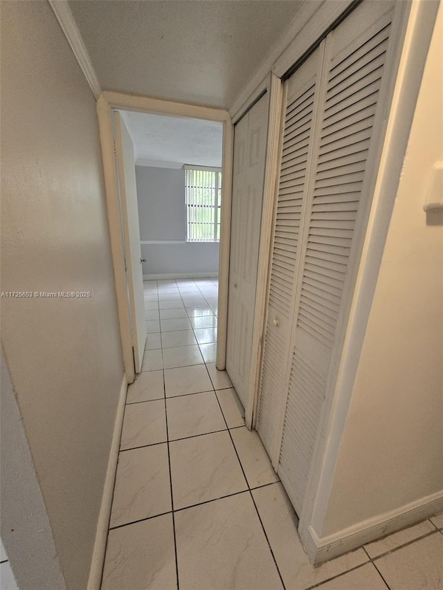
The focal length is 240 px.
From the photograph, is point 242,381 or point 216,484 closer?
point 216,484

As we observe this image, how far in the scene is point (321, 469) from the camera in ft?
3.07

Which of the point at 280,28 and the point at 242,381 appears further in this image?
the point at 242,381

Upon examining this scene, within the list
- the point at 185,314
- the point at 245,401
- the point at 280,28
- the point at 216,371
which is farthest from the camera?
the point at 185,314

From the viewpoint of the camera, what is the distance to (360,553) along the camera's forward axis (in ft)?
3.49

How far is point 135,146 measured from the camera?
11.1 ft

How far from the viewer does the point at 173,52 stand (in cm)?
110

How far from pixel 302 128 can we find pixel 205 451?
1.81m

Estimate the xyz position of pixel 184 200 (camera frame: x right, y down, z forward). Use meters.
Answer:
(-0.76, -1.94, 4.91)

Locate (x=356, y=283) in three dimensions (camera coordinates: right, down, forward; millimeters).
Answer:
(404, -35, 713)

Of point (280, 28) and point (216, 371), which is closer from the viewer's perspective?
point (280, 28)

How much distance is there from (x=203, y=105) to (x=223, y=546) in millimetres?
2488

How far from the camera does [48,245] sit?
74cm

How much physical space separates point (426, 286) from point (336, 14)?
90cm

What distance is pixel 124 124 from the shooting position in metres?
1.78

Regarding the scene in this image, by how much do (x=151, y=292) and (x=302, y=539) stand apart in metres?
3.86

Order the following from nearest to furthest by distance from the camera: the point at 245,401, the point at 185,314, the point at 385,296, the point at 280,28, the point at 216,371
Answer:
the point at 385,296
the point at 280,28
the point at 245,401
the point at 216,371
the point at 185,314

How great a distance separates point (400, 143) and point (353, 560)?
63.1 inches

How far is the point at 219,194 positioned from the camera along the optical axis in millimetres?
5094

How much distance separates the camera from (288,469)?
1234 millimetres

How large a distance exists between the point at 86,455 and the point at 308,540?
1021 millimetres

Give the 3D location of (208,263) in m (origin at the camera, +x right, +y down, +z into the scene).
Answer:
(-0.29, -0.73, 5.47)

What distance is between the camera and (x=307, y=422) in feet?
3.45
